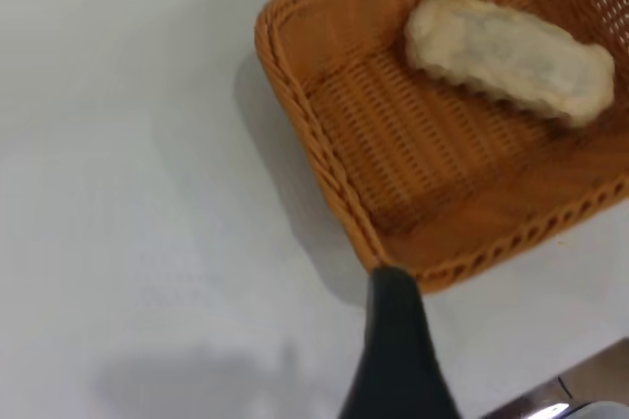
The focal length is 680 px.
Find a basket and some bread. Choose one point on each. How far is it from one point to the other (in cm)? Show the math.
Basket: at (445, 181), depth ≈ 47.0 cm
Bread: at (485, 47), depth ≈ 45.1 cm
Difference across the image ≈ 9.2 cm
Depth difference = 47.0 - 45.1 = 1.9 cm
Distance = √(difference across the image² + depth difference²) = √(9.2² + 1.9²) = 9.4 cm
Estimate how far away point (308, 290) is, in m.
0.452
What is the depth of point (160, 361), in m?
0.428
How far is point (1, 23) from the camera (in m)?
0.477
